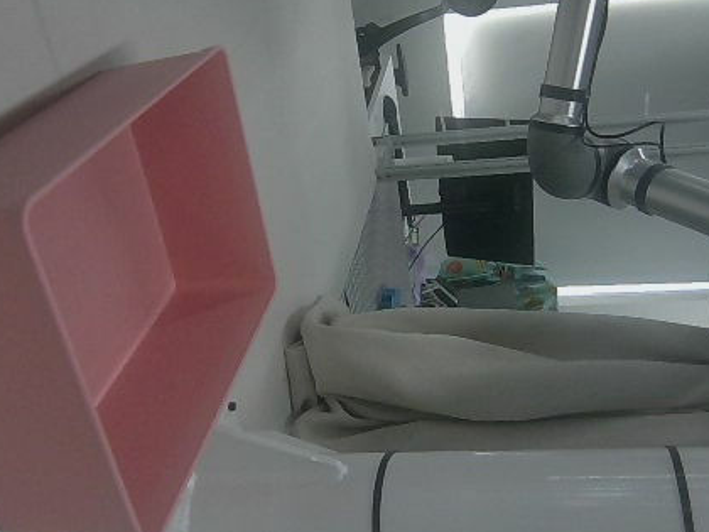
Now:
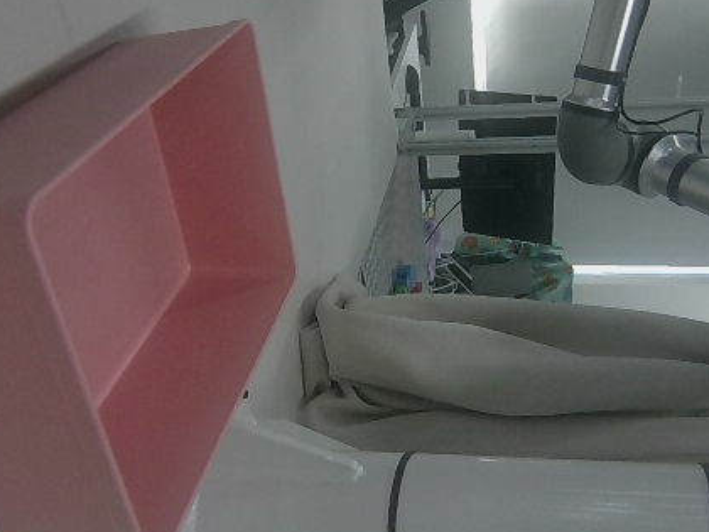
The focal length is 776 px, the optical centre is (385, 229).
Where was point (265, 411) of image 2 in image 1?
[254, 423]
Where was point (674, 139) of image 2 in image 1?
[639, 151]
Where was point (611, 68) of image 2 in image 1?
[574, 86]
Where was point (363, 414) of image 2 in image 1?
[350, 427]
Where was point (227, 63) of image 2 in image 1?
[203, 87]
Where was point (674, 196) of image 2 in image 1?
[642, 206]
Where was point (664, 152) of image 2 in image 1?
[630, 164]
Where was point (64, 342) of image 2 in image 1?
[60, 332]
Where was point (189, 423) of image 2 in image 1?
[178, 422]
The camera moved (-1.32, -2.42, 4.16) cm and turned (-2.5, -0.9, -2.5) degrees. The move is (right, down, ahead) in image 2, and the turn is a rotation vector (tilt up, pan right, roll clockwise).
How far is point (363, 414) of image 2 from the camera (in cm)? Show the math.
Match in image 1: (350, 427)
Lens distortion: small
Corrected for the turn = (350, 427) rotated by (2.5, 0.9, 2.5) degrees = (355, 390)
Parallax in y = 390 − 414 = -24 px
Pixels from centre = 390 − 229 = 161 px
Depth = (focal length × move down − pixels from centre × move ahead) ÷ parallax = (776 × (-2.42) − 161 × 4.16) ÷ (-24) = (-1877.92 − 669.76) ÷ (-24) = -2547.68 ÷ (-24) = 106.2 cm
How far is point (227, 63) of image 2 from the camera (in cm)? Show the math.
Match in image 1: (203, 87)
Lens distortion: small
Corrected for the turn = (203, 87) rotated by (2.5, 0.9, 2.5) degrees = (221, 45)
Parallax in y = 45 − 63 = -18 px
Pixels from centre = 45 − 229 = -184 px
Depth = (focal length × move down − pixels from centre × move ahead) ÷ parallax = (776 × (-2.42) − (-184) × 4.16) ÷ (-18) = (-1877.92 − (-765.44)) ÷ (-18) = -1112.48 ÷ (-18) = 61.8 cm
